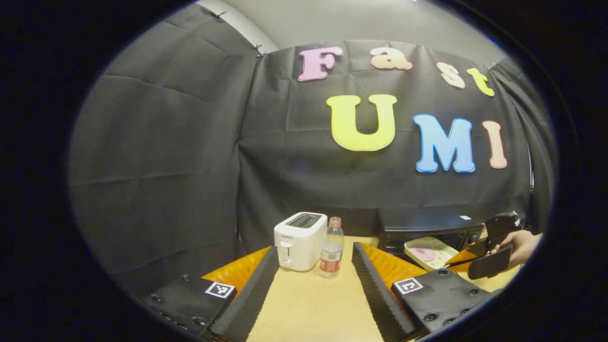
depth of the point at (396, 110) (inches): 26.4
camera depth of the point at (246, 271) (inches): 3.7
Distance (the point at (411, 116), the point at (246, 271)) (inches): 34.7
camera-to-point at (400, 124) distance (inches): 26.1
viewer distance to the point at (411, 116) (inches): 25.3
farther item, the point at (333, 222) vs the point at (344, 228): point at (344, 228)
